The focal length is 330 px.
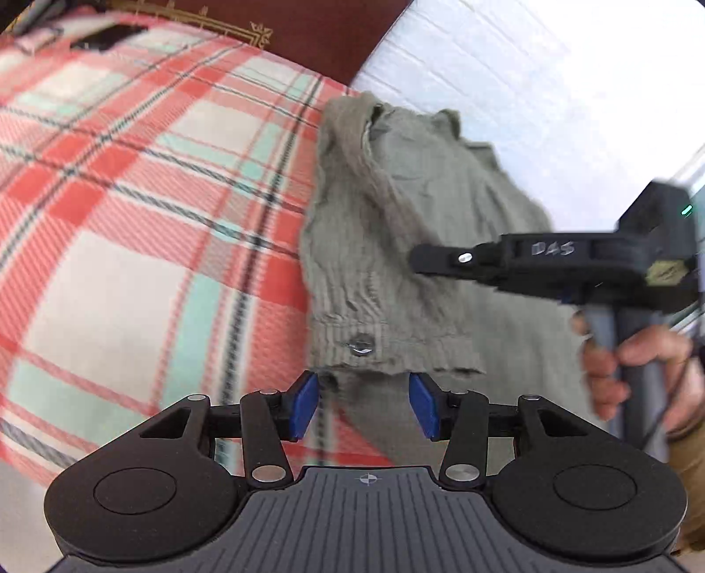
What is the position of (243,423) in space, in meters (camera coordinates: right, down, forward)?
(-0.034, 0.035, 0.082)

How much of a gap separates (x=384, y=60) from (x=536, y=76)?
25.3 centimetres

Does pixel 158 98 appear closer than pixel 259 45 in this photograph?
Yes

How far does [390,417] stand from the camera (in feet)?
0.58

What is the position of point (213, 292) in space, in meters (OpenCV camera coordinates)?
(-0.084, -0.003, 0.168)

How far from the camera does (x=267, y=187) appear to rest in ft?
0.78

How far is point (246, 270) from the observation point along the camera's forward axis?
0.19 metres

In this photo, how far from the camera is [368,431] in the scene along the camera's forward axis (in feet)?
0.56

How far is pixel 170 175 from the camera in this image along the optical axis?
19.0cm

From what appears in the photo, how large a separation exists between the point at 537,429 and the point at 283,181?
25.2 centimetres

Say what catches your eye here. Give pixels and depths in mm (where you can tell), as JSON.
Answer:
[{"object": "white wall", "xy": [529, 66], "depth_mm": 382}, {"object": "plaid bedsheet", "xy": [132, 199], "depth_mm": 164}, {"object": "metal button", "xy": [360, 345]}, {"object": "olive-green striped shirt", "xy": [397, 212]}]

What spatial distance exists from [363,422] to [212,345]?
0.09 metres

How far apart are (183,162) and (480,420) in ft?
0.81

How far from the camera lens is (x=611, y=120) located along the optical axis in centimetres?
41.5

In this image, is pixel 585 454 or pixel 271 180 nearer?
pixel 585 454

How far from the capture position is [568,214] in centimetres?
60.5

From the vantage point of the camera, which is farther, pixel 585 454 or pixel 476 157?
pixel 476 157

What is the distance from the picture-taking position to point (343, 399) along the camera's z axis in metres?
0.17
